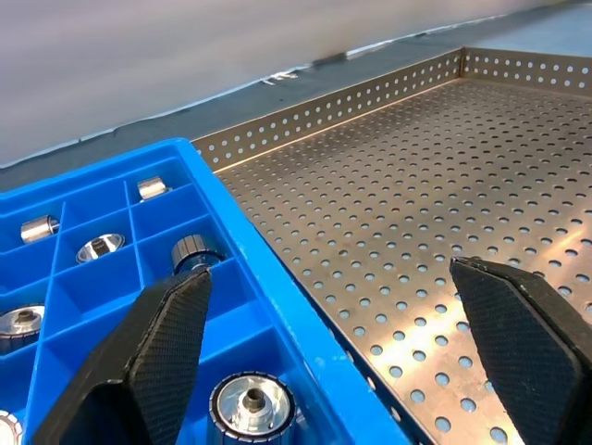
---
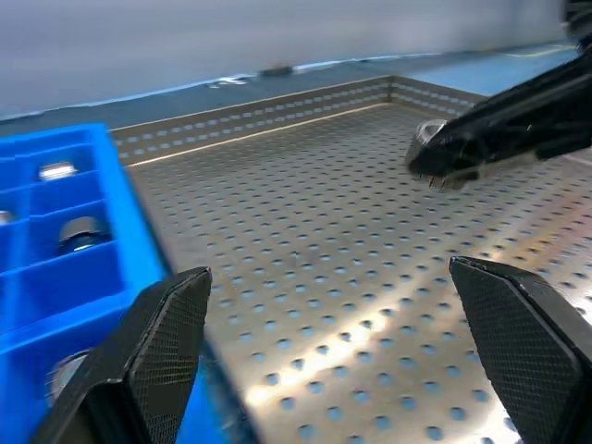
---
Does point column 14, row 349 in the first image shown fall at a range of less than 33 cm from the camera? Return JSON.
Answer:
{"estimate": true}
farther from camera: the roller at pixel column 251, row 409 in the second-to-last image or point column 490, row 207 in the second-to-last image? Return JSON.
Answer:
{"estimate": "point column 490, row 207 in the second-to-last image"}
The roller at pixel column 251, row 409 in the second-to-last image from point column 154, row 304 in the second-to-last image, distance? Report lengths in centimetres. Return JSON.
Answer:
{"estimate_cm": 9}
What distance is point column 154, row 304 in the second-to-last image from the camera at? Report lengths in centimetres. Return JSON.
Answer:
{"estimate_cm": 8}
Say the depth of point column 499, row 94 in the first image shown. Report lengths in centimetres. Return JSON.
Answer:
{"estimate_cm": 45}
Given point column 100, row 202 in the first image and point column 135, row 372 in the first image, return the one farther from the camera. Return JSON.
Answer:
{"estimate": "point column 100, row 202 in the first image"}
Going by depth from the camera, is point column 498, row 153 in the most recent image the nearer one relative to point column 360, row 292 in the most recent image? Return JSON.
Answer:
{"estimate": true}
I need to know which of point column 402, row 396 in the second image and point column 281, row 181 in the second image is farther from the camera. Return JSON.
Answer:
{"estimate": "point column 281, row 181 in the second image"}
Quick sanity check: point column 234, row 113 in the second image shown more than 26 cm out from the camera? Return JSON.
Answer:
{"estimate": true}
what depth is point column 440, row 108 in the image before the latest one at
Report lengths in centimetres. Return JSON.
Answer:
{"estimate_cm": 46}
